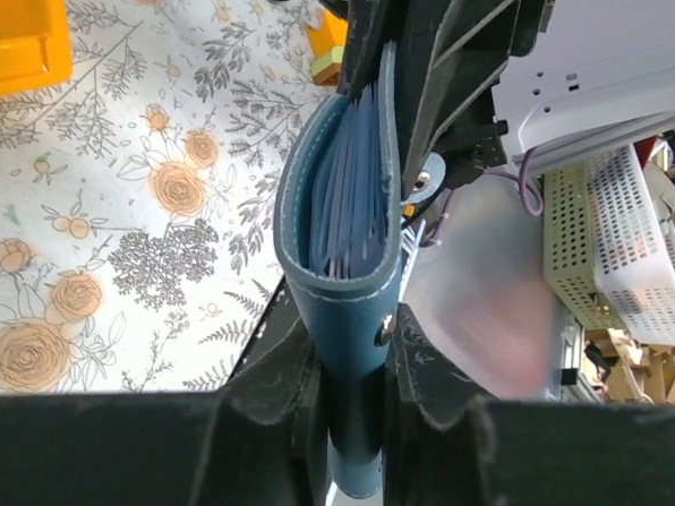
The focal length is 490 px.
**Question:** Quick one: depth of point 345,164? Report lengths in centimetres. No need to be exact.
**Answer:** 10 centimetres

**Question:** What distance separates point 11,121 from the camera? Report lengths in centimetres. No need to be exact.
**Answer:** 30 centimetres

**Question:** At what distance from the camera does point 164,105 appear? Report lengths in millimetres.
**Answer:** 373 millimetres

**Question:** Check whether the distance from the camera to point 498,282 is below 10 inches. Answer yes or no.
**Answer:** no

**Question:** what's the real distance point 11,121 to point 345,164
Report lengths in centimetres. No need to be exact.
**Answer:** 28 centimetres

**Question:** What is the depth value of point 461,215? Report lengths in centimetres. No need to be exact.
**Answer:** 65 centimetres

